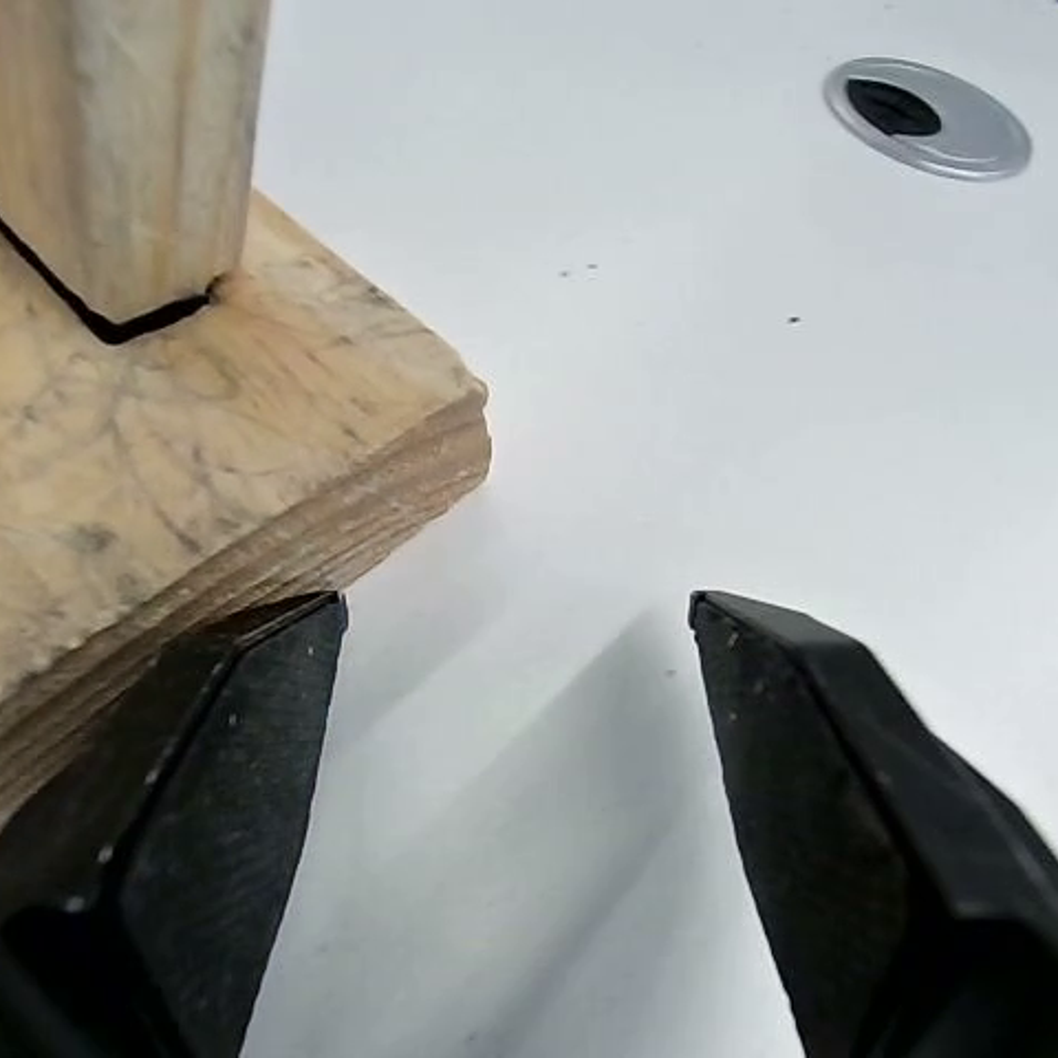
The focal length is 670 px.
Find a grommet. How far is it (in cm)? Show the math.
Location: (922, 115)
Opposite edges: (834, 74), (1025, 164)
Size in the image = sqrt((1025 - 834)**2 + (164 - 74)**2) = 211 px
Physical size ~ 6.8 cm
Distance = focal length * physical size / size in the image = 670 * 6.8 / 211 = 21.6 cm
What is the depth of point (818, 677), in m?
0.067
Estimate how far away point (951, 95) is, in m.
0.227
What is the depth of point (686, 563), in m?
0.126
